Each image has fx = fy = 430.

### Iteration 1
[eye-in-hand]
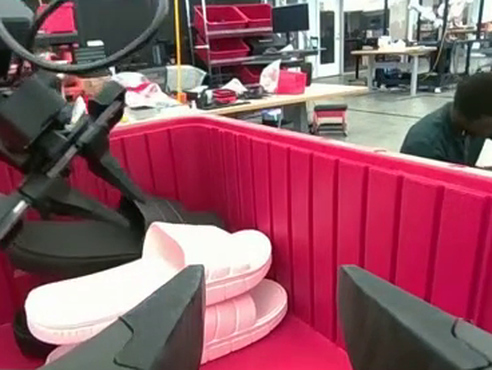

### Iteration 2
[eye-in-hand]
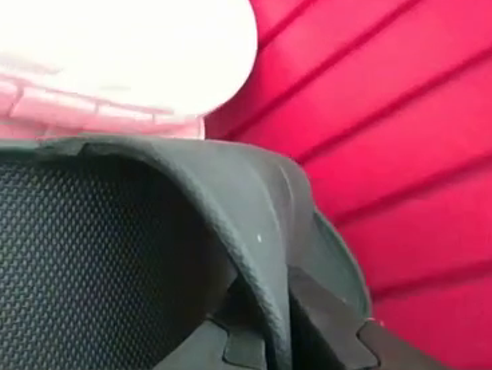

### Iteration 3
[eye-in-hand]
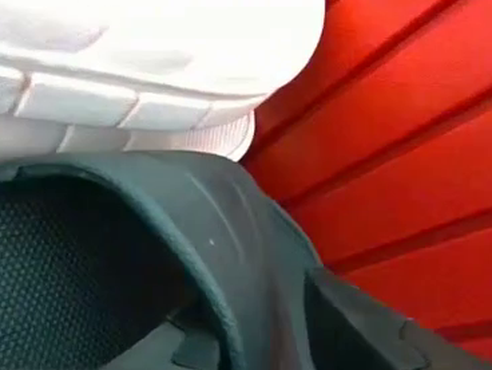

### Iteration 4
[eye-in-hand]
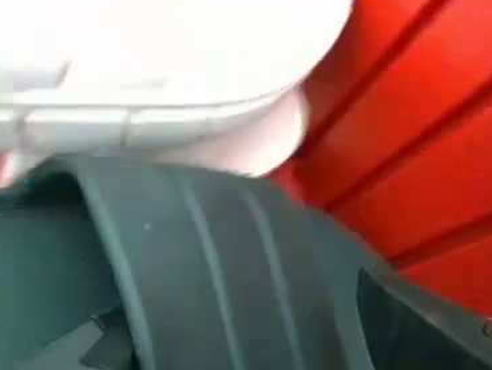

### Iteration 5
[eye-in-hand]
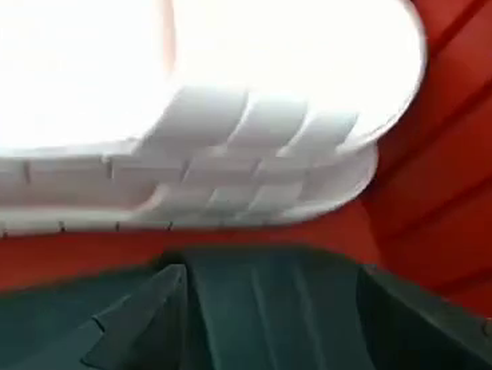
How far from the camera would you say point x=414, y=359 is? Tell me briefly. Roughly 7.7 cm.
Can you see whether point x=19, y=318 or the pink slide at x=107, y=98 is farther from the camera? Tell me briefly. point x=19, y=318
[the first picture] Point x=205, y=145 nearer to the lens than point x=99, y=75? Yes.
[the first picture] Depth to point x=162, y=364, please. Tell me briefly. Depth: 6.2 cm.
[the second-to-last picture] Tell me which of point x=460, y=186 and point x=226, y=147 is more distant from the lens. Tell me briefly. Point x=226, y=147, by depth.
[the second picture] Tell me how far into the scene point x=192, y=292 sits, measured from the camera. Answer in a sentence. It's 12.8 cm away.
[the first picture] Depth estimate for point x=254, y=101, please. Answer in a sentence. Its depth is about 270.8 cm.
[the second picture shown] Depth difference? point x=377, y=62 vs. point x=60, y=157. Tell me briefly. Around 5.1 cm deeper.
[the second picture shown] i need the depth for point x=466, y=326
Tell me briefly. Estimated at 14.1 cm.
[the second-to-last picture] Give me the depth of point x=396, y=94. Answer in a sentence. It's 15.6 cm away.
